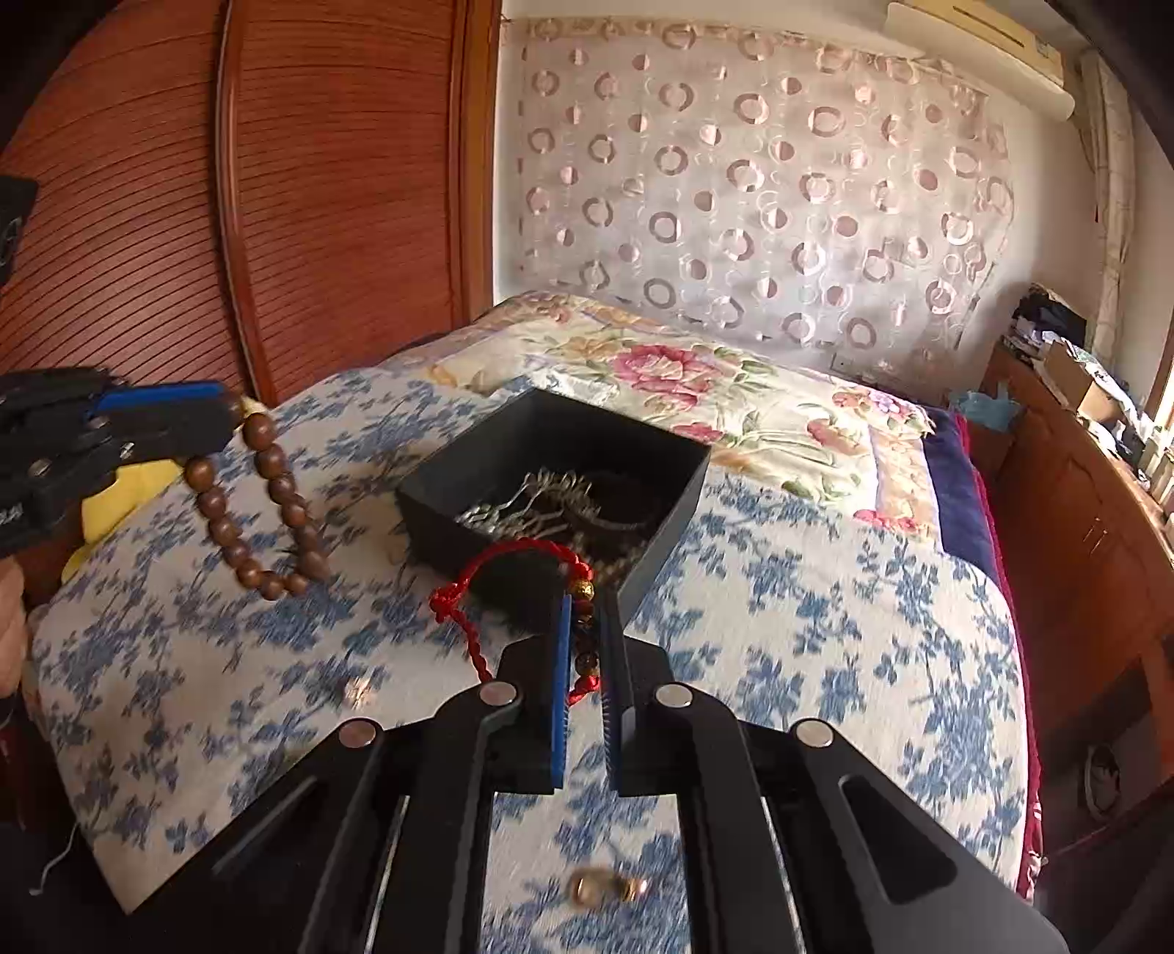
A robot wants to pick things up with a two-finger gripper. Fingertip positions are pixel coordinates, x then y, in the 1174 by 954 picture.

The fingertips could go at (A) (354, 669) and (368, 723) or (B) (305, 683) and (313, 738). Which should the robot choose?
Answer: A

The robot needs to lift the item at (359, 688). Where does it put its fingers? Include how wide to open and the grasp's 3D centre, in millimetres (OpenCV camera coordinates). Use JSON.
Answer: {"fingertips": [[332, 661], [391, 732]], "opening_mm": 52, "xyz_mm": [-108, 96, 182]}

